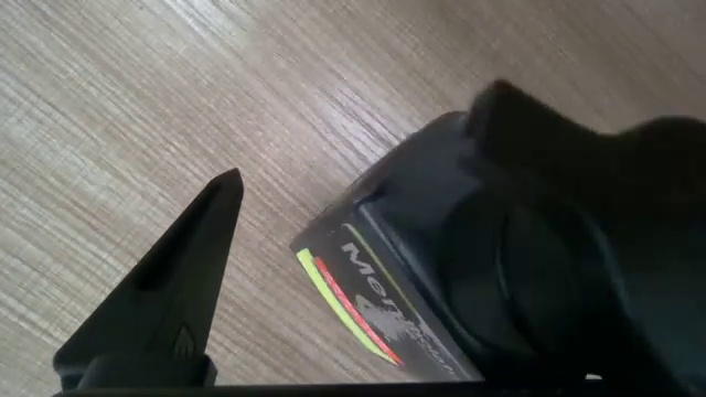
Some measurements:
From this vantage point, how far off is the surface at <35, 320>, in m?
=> around 0.137 meters
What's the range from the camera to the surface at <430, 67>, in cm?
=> around 16.6 centimeters
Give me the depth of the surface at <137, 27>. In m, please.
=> around 0.145 meters
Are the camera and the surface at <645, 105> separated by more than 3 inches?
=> yes
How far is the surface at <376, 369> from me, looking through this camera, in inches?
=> around 6.2 inches
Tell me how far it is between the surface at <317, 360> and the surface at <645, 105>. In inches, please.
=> around 8.2 inches
